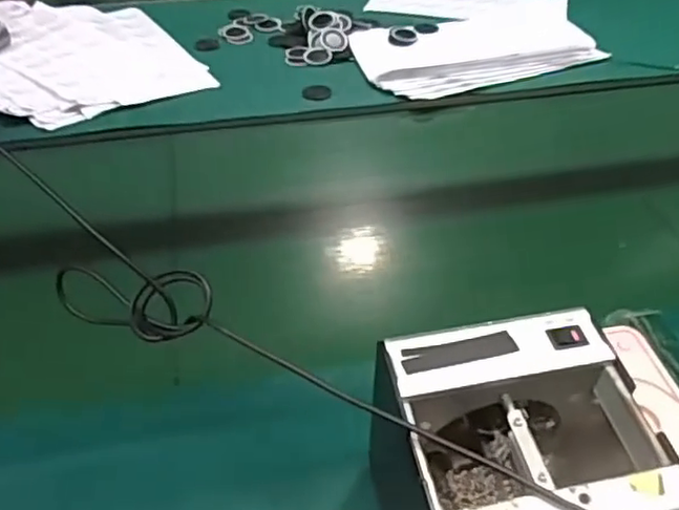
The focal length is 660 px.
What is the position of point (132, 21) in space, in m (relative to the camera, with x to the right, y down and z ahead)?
(-0.333, -0.376, 1.063)

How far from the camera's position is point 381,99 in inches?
33.70

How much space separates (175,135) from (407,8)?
20.06 inches

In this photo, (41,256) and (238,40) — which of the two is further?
(238,40)

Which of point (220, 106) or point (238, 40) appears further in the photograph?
point (238, 40)

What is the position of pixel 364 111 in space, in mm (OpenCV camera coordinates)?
(32, -183, 843)

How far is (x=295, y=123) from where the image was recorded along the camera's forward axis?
81.2cm

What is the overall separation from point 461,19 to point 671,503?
0.862 metres

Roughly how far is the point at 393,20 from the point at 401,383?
817mm

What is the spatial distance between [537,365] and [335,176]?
52.9 centimetres

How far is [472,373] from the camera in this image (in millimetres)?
357

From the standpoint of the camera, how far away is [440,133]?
868 millimetres

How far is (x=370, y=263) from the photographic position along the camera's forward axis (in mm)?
874

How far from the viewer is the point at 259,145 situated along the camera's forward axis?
2.610ft

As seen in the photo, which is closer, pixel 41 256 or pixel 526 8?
pixel 41 256

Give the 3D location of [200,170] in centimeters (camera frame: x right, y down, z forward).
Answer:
(-15.9, -9.7, 76.2)

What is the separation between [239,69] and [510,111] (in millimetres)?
378

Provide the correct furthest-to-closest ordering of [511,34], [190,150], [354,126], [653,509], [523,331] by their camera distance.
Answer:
[511,34], [354,126], [190,150], [523,331], [653,509]

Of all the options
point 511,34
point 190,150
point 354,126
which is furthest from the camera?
point 511,34

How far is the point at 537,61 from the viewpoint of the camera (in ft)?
3.016

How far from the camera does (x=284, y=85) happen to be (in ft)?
2.927

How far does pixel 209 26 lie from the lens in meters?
1.041

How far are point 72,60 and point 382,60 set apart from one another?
420mm
